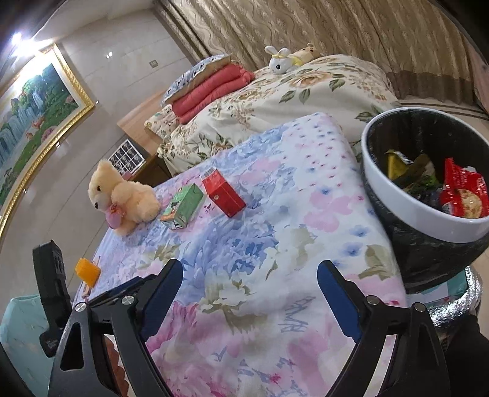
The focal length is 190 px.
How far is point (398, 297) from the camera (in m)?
0.097
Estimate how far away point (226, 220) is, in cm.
26.4
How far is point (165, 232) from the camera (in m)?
0.334
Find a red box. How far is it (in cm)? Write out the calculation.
Location: (219, 191)
Edges: (212, 200), (229, 185)
Apparent size = sqrt((229 - 212)**2 + (200 - 185)**2) = 23 px
Actual size ~ 3.0 cm
Distance = focal length * actual size / apparent size = 190 * 3.0 / 23 = 24.8 cm
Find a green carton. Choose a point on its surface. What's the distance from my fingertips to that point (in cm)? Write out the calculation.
Where the fingertips would meet: at (250, 261), depth ~ 12.9 cm
Green carton: at (180, 210), depth ~ 30.7 cm
Forward = object depth - fingertip depth = 30.7 - 12.9 = 17.8 cm
Right of the fingertips ~ -11.7 cm
Down from the fingertips ~ -3.5 cm
Straight-line distance = sqrt(forward**2 + right**2 + down**2) = sqrt(17.8**2 + (-11.7)**2 + (-3.5)**2) = 21.6 cm
